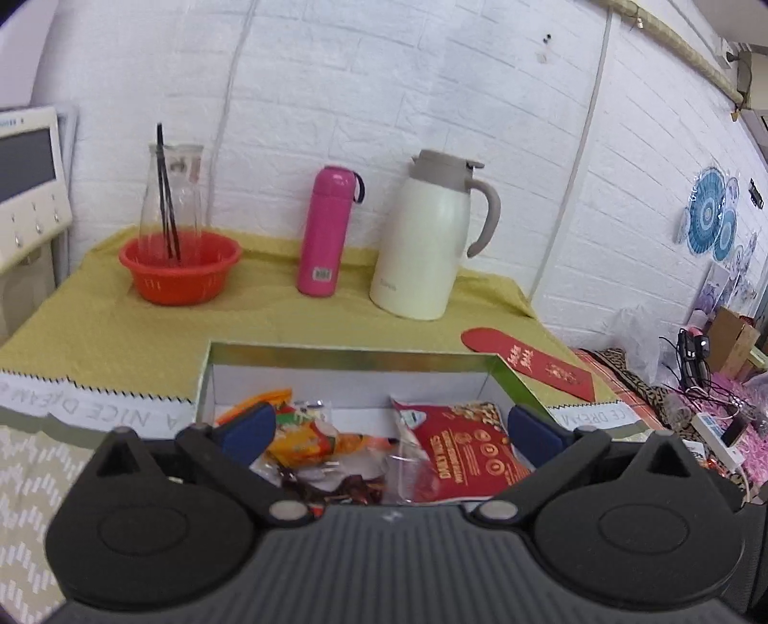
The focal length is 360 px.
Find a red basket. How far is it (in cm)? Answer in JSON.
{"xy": [161, 284], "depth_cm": 37.5}
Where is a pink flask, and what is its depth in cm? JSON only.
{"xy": [331, 200], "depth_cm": 49.0}
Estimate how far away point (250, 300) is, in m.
0.48
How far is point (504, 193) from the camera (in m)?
0.63
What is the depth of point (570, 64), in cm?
52.0
